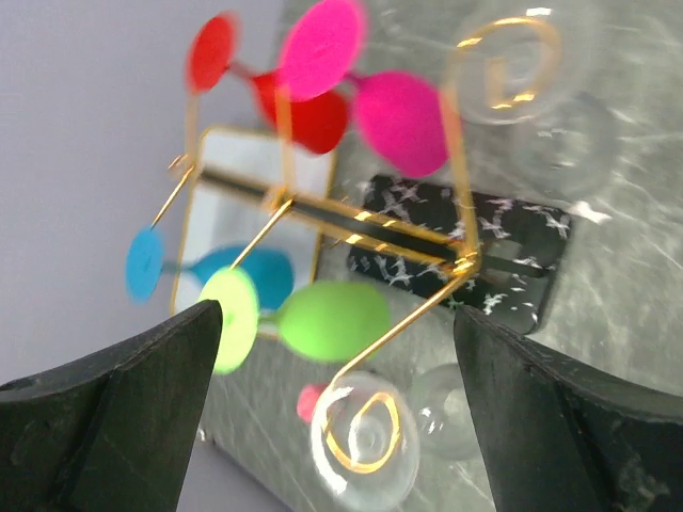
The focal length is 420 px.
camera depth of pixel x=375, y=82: 335 millimeters
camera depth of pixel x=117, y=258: 648 millimeters
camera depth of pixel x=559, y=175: 448 millimeters
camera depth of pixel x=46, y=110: 538 millimeters
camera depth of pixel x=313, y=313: 364 millimeters
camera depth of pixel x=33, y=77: 521 millimeters
